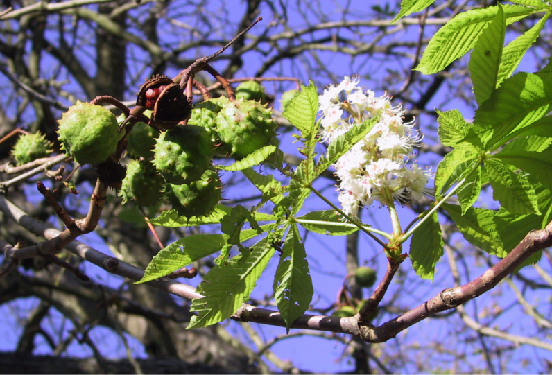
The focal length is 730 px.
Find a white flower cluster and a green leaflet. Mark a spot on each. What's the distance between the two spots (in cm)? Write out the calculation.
White flower cluster: at (374, 149), depth ≈ 63.0 cm
Green leaflet: at (190, 251), depth ≈ 59.8 cm
Gap across the image ≈ 17.7 cm
Depth gap = 63.0 - 59.8 = 3.2 cm
Distance = √(gap across the image² + depth gap²) = √(17.7² + 3.2²) = 18.0 cm
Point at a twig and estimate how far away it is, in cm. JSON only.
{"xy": [378, 291], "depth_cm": 57.3}
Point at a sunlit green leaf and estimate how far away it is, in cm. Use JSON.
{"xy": [464, 35], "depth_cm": 57.5}
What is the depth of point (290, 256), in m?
0.601
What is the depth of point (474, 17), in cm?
56.6
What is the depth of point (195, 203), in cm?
58.4
